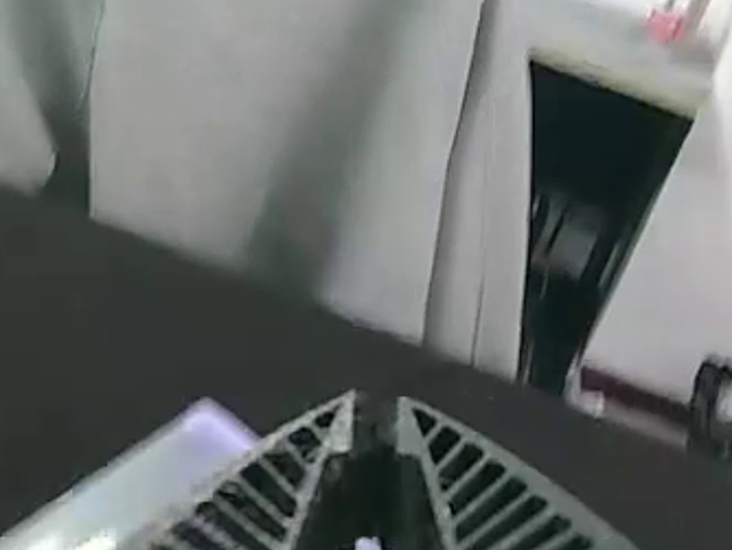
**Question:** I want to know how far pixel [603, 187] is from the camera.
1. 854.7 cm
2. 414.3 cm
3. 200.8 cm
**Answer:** 3

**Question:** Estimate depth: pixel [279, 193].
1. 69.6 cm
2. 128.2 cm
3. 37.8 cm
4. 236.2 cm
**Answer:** 1

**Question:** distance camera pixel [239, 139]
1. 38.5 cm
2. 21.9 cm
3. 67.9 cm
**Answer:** 3

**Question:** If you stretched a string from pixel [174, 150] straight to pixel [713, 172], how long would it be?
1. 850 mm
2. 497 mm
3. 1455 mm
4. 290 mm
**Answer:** 3

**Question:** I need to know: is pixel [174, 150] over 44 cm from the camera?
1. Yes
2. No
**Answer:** 1

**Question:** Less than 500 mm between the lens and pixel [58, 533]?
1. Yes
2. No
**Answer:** 1

